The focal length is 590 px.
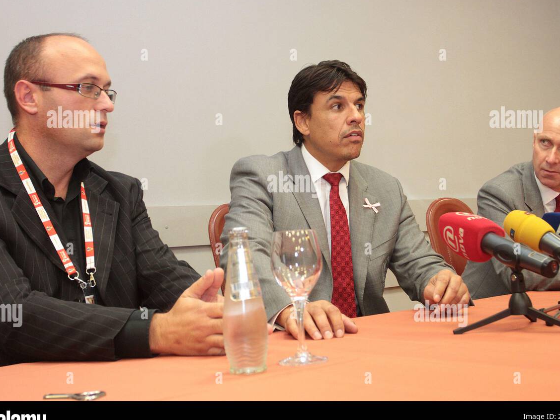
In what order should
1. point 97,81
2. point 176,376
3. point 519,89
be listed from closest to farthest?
point 176,376 → point 97,81 → point 519,89

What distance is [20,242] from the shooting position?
1.62m

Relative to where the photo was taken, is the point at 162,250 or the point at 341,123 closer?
the point at 162,250

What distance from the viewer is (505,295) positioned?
222 cm

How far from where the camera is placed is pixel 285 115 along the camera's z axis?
3.47 m

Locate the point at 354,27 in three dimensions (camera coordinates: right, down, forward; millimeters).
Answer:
(498, -1217, 3893)

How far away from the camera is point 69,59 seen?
1.92 metres

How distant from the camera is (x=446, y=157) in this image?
4360mm

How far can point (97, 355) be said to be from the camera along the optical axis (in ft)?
4.06

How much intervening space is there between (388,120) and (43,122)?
2.63 meters

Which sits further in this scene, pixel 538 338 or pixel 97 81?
pixel 97 81

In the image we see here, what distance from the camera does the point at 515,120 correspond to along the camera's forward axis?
483 cm

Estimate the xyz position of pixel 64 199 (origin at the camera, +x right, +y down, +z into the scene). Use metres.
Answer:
(-0.68, -0.03, 1.86)

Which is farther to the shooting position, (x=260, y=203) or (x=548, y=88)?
(x=548, y=88)

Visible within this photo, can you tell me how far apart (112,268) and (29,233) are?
0.32 meters

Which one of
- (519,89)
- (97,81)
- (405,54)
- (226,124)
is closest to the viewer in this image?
(97,81)

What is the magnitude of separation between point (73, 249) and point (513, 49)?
432 centimetres

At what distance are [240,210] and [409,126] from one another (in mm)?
2301

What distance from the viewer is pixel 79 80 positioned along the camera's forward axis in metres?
1.92

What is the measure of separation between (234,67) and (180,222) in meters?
0.94

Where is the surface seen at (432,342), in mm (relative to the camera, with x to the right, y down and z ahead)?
(332, 289, 1271)

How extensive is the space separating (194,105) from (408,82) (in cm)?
176

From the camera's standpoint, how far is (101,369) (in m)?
1.16
